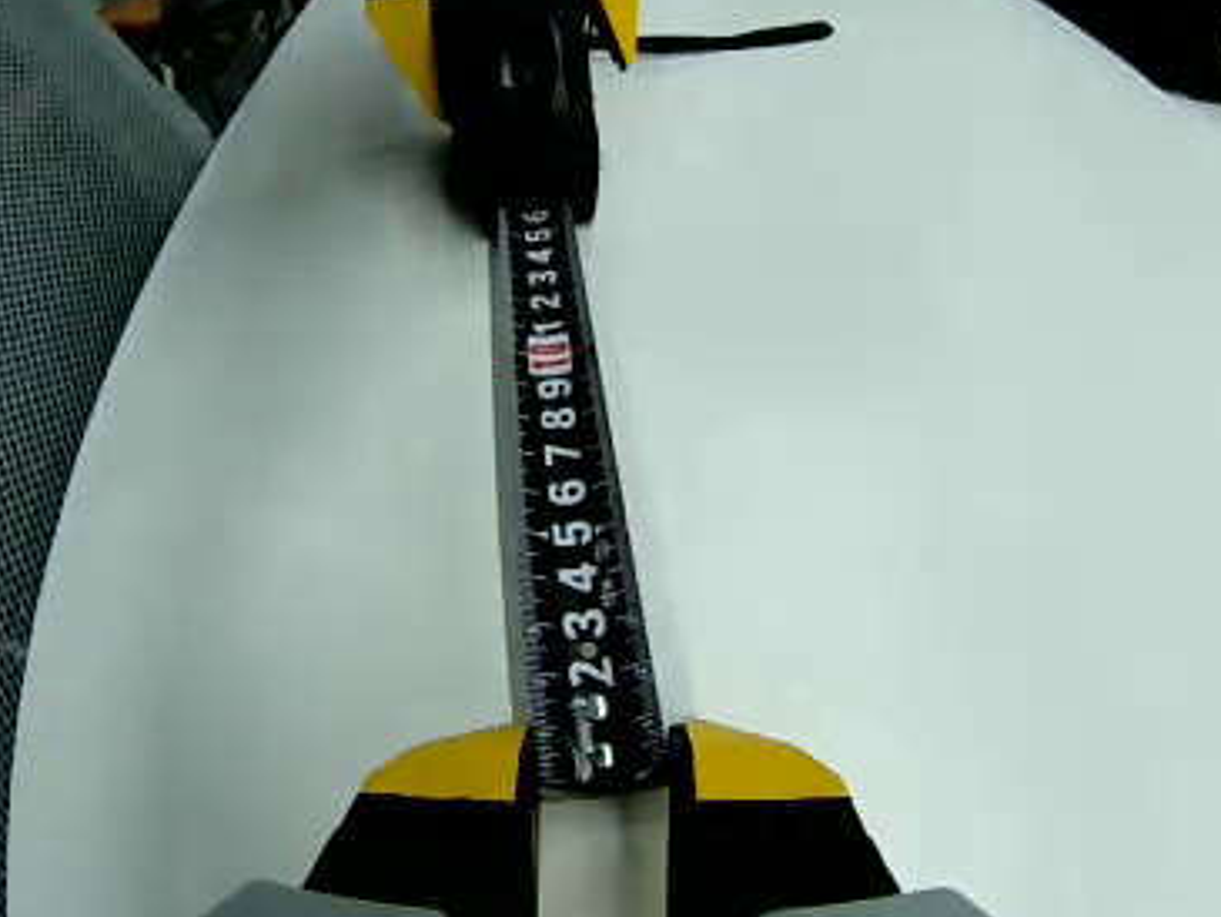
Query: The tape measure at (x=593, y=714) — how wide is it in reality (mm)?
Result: 25 mm, roughly.
